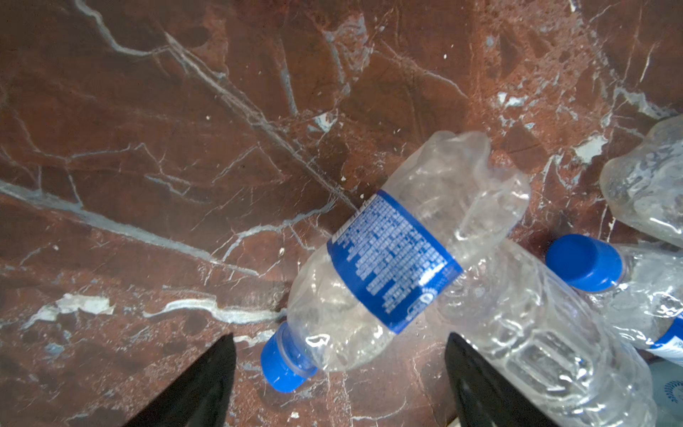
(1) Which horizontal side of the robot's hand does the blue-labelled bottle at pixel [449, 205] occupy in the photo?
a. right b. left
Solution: a.
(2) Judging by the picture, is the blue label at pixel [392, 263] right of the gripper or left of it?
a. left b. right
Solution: b.
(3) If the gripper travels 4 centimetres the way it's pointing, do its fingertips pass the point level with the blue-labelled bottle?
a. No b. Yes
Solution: b.
